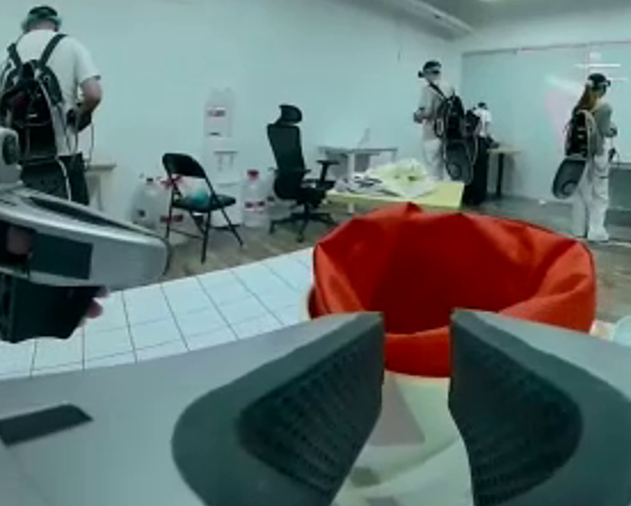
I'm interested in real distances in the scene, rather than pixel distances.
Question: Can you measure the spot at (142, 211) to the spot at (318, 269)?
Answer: 336.7 centimetres

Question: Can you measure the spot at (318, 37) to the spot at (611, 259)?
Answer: 385.2 centimetres

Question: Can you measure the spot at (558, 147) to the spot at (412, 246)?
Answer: 479.2 centimetres

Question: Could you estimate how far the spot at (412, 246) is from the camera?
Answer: 27.8 centimetres

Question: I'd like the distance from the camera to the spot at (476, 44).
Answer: 426.7 centimetres

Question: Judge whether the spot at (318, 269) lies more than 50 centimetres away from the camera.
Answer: no

